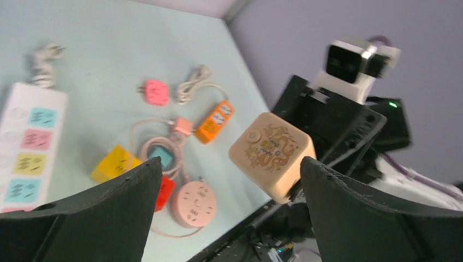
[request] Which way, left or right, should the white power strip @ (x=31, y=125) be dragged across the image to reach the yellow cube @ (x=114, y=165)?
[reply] Right
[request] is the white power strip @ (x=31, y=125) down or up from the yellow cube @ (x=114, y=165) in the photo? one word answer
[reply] Up
